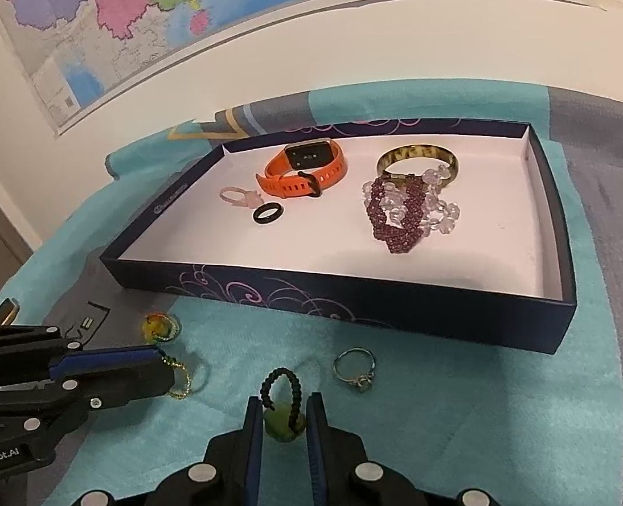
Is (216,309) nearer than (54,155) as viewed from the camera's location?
Yes

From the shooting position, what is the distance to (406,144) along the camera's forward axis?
27.4 cm

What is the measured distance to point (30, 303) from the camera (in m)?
0.302

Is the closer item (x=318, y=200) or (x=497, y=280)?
(x=497, y=280)

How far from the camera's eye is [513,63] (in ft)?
0.862

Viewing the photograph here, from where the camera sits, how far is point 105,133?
56.6 centimetres

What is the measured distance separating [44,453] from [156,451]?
2.34 inches

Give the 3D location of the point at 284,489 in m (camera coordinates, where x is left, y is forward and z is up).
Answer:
(0.009, 0.107, -0.087)

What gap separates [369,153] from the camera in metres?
0.289

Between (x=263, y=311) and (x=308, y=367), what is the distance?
0.157ft

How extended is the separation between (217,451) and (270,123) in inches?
15.44

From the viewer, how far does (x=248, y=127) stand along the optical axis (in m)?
0.425

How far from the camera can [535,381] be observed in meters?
0.112

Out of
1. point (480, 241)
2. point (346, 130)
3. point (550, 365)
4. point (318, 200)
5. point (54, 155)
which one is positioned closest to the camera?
point (550, 365)

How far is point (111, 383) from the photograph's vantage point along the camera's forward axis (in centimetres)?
12.5

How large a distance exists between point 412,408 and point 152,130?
0.568m

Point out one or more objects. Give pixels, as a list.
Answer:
- silver ring (355, 370)

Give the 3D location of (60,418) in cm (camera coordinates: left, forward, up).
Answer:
(9.6, 9.6, -5.9)
